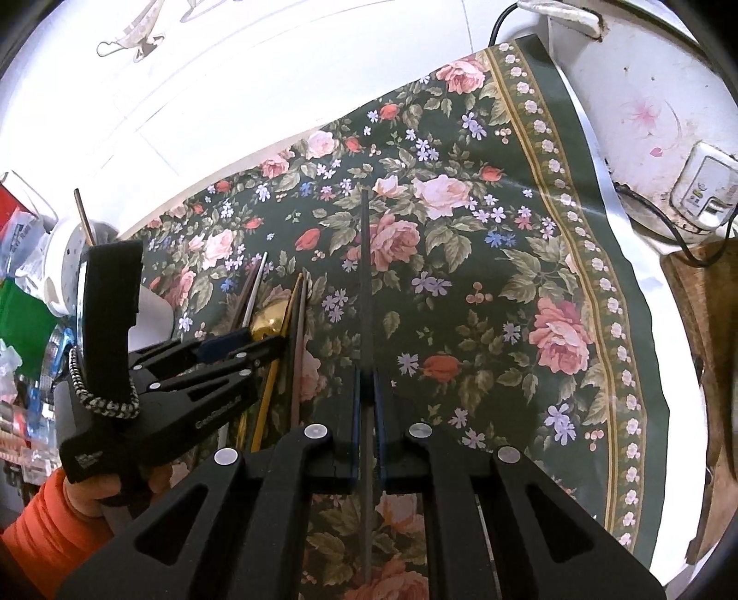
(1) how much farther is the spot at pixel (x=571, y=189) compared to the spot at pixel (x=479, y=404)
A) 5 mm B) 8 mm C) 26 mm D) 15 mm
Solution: C
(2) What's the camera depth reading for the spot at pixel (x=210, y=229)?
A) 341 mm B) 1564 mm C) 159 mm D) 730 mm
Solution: A
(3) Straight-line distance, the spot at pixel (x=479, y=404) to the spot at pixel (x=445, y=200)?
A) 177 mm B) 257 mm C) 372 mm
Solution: A
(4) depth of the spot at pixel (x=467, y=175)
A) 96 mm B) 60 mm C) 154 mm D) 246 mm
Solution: D
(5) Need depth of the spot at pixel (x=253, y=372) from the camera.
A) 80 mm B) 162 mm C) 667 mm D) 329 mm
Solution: B
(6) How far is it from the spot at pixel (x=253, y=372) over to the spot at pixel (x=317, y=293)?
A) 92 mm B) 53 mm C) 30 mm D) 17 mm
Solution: A
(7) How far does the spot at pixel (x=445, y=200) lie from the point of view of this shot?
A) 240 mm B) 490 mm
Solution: A
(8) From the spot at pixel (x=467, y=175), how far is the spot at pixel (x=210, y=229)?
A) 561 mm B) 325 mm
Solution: B
